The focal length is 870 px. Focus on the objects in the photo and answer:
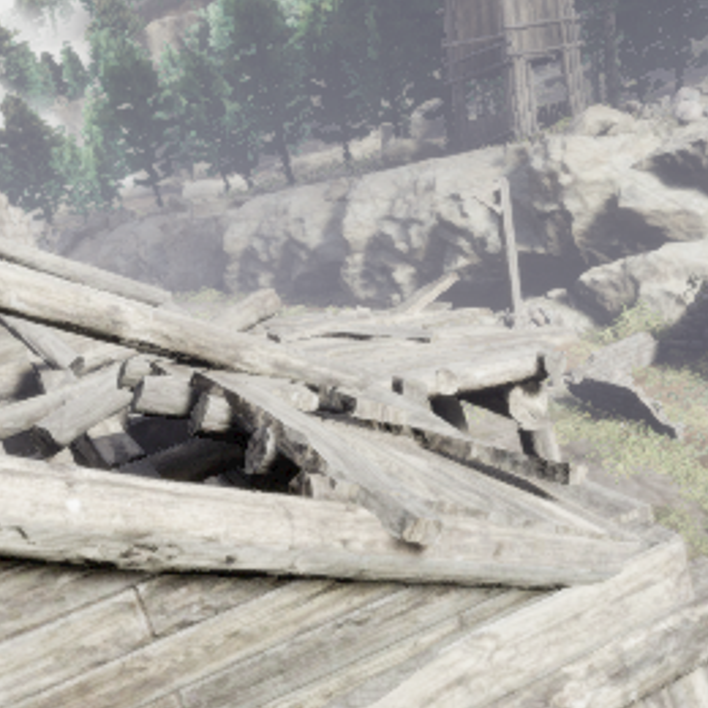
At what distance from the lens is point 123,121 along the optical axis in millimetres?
59333

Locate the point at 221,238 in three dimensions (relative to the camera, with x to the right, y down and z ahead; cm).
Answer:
(-669, -543, 4494)

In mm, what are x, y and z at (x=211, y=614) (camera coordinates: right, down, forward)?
(-654, 1194, 3804)

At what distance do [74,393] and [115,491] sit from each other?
9408 millimetres

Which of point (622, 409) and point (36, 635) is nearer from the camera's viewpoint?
point (36, 635)

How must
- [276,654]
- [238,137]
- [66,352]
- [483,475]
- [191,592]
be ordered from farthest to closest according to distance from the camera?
[238,137], [66,352], [483,475], [276,654], [191,592]

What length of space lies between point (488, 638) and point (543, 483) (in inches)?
76.6

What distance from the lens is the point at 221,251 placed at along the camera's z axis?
45.1 m

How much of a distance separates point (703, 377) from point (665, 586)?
18.0 metres

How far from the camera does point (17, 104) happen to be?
70.2 meters

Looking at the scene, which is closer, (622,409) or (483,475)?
(483,475)

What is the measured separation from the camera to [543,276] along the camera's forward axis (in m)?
29.6

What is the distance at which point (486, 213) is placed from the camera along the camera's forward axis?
30.5 m

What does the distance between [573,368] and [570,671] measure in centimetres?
1905

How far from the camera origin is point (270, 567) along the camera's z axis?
377 cm

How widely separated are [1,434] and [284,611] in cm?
954

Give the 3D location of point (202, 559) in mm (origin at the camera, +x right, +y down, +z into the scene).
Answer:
(-649, 889, 3607)

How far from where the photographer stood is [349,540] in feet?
13.0

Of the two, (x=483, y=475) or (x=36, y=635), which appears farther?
(x=483, y=475)

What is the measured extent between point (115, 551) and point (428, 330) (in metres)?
8.90

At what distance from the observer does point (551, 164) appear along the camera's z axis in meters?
28.3

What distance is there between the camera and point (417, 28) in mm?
44833

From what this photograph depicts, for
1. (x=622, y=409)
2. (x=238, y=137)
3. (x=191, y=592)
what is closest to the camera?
(x=191, y=592)
